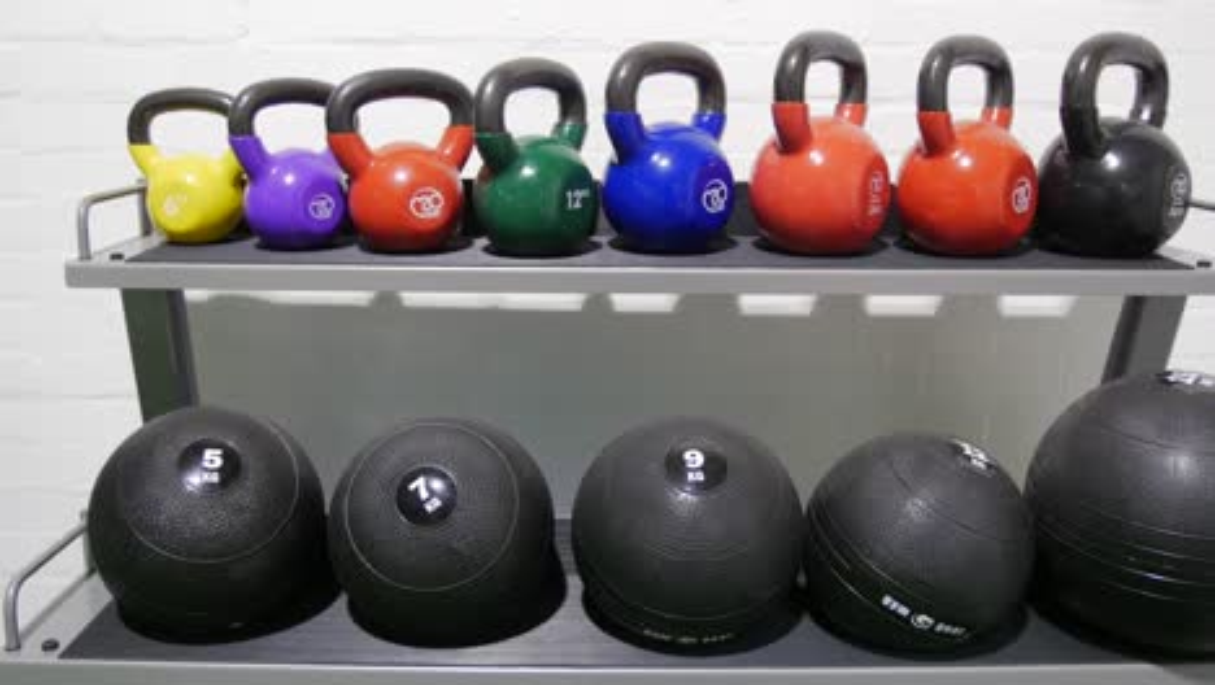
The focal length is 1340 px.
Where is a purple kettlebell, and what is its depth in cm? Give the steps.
Location: (286, 175)
Endpoints: (263, 81), (305, 247)
Span in pixels = sqrt((305 - 263)^2 + (247 - 81)^2) = 171 px
Physical span: about 19.8 cm
Distance = focal length * physical span / span in pixels = 1340 * 19.8 / 171 = 155.2 cm
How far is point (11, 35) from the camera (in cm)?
182.6
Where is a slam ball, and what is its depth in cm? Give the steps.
Location: (208, 525)
Endpoints: (89, 533), (323, 517)
Span in pixels = sqrt((323 - 89)^2 + (533 - 517)^2) = 235 px
Physical span: about 26.0 cm
Distance = focal length * physical span / span in pixels = 1340 * 26.0 / 235 = 148.3 cm
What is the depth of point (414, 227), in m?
1.520
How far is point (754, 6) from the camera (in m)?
1.817
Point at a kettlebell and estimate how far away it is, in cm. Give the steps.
Location: (1112, 159)
Endpoints: (1107, 255), (1120, 35)
Span in pixels = sqrt((1120 - 1107)^2 + (255 - 35)^2) = 220 px
Physical span: about 25.1 cm
Distance = focal length * physical span / span in pixels = 1340 * 25.1 / 220 = 152.9 cm
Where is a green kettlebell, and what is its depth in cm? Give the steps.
Location: (533, 167)
Endpoints: (525, 58), (541, 255)
Span in pixels = sqrt((541 - 525)^2 + (255 - 58)^2) = 198 px
Physical span: about 22.3 cm
Distance = focal length * physical span / span in pixels = 1340 * 22.3 / 198 = 150.9 cm
